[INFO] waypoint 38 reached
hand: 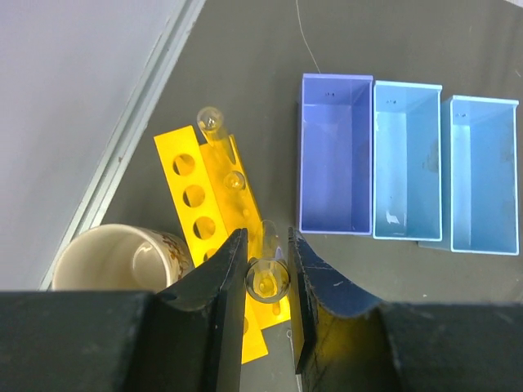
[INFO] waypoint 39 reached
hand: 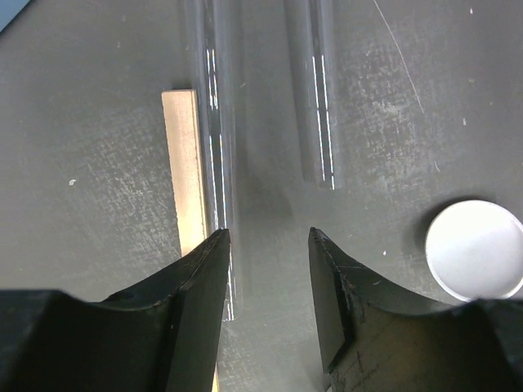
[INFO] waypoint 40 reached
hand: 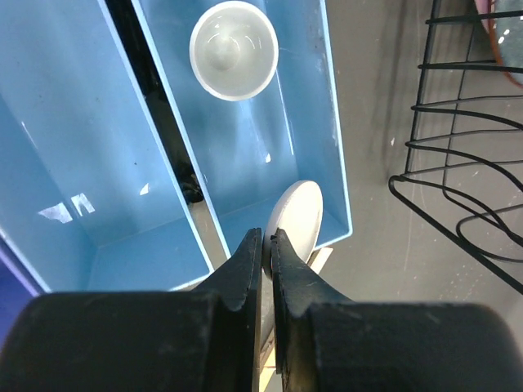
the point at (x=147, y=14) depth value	0.170 m.
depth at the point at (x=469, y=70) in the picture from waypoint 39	0.146 m.
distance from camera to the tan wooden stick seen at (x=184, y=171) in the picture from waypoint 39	0.153 m.
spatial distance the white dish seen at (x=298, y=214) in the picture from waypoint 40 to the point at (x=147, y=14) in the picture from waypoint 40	0.134 m.
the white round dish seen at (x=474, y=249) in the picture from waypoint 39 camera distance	0.170 m.
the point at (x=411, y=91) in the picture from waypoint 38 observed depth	0.349 m.
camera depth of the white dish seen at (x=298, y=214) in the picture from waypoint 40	0.156 m.
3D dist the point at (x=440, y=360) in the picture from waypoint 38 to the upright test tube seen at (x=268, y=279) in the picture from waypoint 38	0.106 m.
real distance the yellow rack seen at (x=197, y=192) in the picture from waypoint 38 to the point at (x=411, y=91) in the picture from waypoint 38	0.256 m.
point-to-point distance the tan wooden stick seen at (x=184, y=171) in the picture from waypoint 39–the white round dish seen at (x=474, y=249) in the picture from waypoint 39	0.157 m.
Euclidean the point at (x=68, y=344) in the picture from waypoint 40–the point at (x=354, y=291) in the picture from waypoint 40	0.325 m.
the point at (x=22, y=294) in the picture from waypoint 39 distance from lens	0.035 m.
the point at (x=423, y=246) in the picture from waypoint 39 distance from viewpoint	0.178 m.
